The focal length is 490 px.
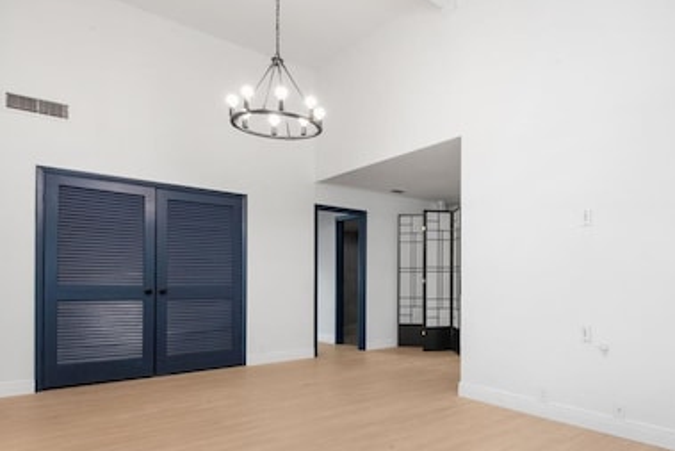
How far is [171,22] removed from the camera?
265 inches

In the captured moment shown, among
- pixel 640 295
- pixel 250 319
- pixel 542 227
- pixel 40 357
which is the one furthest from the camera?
pixel 250 319

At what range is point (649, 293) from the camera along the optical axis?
129 inches

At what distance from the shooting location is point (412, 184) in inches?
302

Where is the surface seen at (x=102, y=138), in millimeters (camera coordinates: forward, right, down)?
(6175, -2581, -940)

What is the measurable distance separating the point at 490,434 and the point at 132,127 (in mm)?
5277

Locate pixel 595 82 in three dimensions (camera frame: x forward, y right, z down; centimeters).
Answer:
(380, 209, -114)

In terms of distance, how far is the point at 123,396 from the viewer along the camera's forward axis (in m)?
5.27

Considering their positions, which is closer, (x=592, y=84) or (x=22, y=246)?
(x=592, y=84)

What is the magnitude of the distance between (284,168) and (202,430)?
4.24 m

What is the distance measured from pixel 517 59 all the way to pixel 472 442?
335 centimetres

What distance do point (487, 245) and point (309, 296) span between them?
3551 mm

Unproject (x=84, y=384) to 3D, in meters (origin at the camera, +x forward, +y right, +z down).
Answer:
(5.81, -2.75, 1.80)

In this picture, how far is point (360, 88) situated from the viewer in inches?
263

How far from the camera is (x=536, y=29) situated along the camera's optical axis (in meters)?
4.29

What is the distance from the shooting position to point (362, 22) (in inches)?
249

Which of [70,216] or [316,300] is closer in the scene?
[70,216]

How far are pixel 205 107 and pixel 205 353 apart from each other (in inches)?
125

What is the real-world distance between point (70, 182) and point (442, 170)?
435 centimetres

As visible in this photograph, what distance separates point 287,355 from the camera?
722 centimetres

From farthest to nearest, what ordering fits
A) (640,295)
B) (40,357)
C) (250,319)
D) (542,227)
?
(250,319), (40,357), (542,227), (640,295)

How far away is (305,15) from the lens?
6.30 m

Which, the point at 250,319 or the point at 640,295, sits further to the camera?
the point at 250,319
